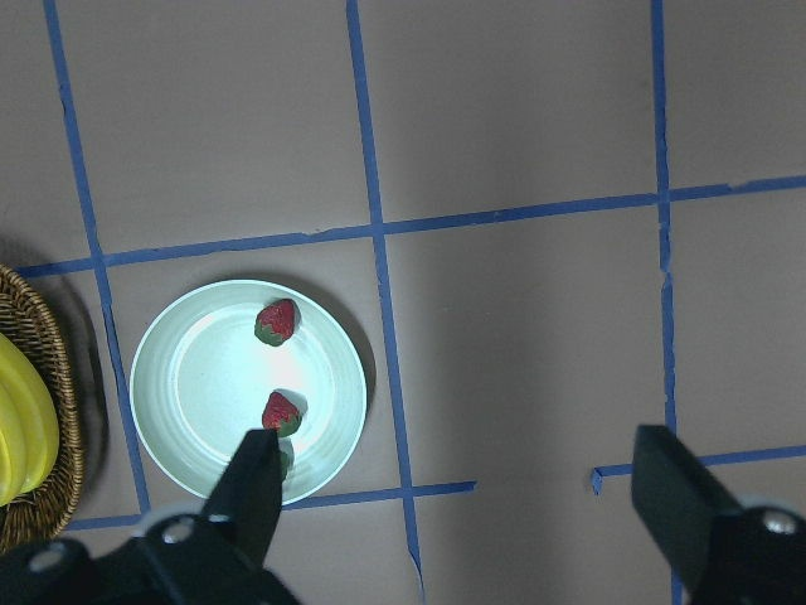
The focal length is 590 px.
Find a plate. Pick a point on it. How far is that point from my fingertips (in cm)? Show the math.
Where the fingertips would meet: pixel (455, 443), depth ≈ 15.9 cm
Plate: pixel (189, 378), depth ≈ 50.4 cm
Forward = object depth - fingertip depth = 50.4 - 15.9 = 34.5 cm
Right of the fingertips ≈ -20.3 cm
Down from the fingertips ≈ 2.9 cm
Straight-line distance = √(forward² + right² + down²) = √(34.5² + (-20.3)² + 2.9²) = 40.1 cm
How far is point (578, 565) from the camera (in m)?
0.541
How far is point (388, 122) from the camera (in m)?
0.475
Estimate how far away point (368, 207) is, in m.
0.486
